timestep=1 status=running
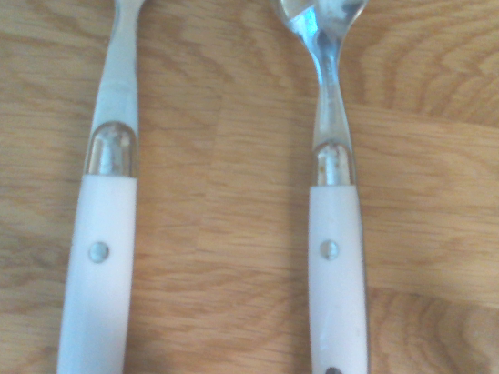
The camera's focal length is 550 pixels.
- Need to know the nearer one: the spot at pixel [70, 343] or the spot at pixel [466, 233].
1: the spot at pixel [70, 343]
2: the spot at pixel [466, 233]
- 1
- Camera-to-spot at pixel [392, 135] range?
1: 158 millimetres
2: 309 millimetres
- 1
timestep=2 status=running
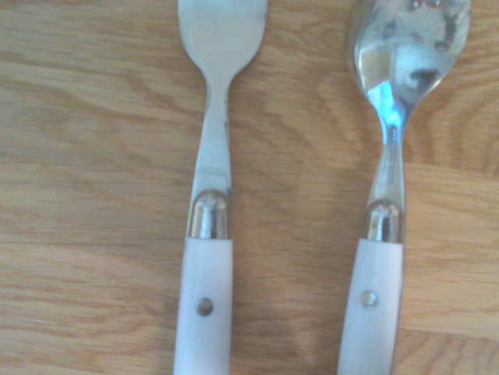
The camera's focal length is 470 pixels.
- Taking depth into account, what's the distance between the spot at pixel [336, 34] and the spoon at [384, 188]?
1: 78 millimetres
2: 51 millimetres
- 2
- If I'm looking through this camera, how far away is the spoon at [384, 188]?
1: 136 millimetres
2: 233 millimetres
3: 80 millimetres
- 1
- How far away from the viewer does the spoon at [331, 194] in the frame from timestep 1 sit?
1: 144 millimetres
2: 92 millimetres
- 1
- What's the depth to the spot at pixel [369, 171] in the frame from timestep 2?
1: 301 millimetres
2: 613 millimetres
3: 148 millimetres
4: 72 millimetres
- 3
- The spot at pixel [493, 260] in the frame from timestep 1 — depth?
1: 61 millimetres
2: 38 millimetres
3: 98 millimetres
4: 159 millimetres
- 4
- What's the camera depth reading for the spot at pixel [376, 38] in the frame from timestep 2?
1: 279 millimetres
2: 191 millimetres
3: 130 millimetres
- 3
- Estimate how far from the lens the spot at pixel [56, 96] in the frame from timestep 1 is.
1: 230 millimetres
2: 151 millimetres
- 2
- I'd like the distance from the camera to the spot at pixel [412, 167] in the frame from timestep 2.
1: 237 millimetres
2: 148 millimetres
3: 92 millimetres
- 2
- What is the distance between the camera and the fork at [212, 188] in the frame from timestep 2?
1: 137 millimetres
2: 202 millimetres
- 1
